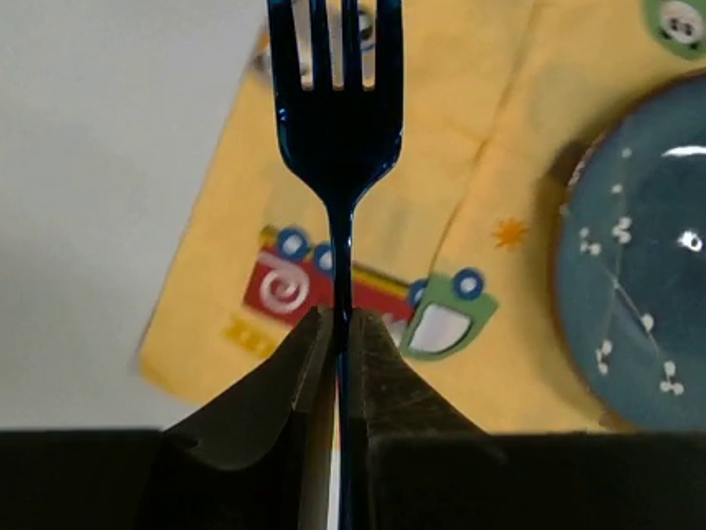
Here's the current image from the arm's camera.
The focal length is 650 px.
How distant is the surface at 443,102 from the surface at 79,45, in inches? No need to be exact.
7 inches.

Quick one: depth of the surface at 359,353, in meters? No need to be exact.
0.11 meters.

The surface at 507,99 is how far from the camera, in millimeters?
344 millimeters.

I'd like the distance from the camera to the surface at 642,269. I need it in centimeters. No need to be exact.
36 centimeters.

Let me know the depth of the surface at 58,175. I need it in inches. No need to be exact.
13 inches.

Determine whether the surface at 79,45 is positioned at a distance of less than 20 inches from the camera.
Yes.

